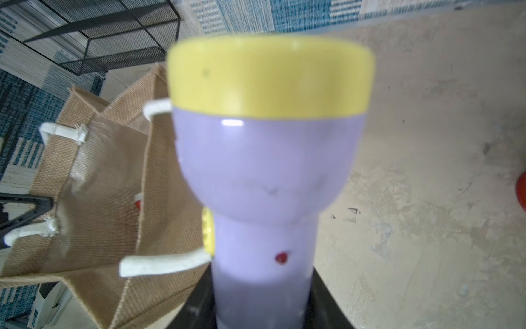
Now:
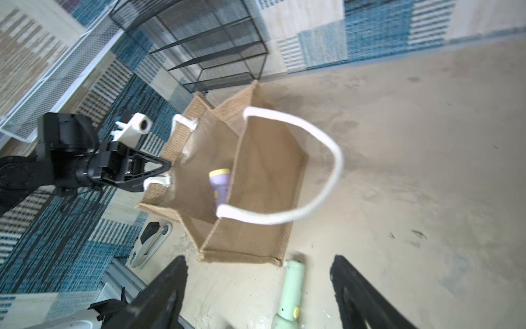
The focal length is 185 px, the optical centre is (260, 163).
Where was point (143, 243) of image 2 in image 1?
[45, 296]
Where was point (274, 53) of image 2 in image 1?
[190, 20]
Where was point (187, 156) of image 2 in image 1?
[81, 180]
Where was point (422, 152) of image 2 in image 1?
hidden
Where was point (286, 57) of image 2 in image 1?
[206, 26]
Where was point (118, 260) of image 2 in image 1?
[15, 322]
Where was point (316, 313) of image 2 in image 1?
hidden
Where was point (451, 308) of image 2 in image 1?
[381, 269]
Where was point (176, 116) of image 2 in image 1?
[45, 125]
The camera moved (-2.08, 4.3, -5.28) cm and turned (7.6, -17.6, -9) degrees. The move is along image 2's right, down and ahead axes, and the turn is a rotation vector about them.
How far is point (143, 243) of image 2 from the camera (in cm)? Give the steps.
In image 1: (45, 296)
Lens distortion: small, but non-square pixels can throw off triangulation
Depth by eye ≈ 54.2 cm
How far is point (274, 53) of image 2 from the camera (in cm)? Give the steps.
In image 1: (190, 20)
Lens distortion: small, but non-square pixels can throw off triangulation
Depth by eye ≈ 62.1 cm
